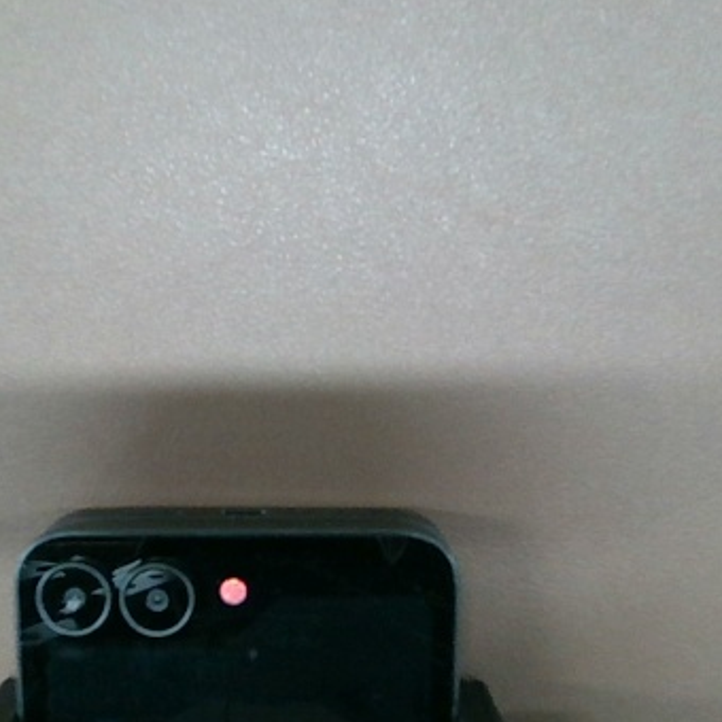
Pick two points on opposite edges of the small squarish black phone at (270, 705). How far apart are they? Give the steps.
Actual size ≈ 7.1 cm
Edge pixels: (22, 705), (455, 705)
Apparent size = 455 - 22 = 433 px
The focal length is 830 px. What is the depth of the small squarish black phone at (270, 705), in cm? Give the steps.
Depth = focal length · actual size / apparent size = 830 · 7.1 / 433 = 13.6 cm
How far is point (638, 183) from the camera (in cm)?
13.7
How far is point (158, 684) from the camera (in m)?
0.13
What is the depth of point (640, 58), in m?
0.13
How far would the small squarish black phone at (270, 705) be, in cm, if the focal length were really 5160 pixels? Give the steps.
Depth = focal length · actual size / apparent size = 5160 · 7.1 / 433 = 84.6 cm
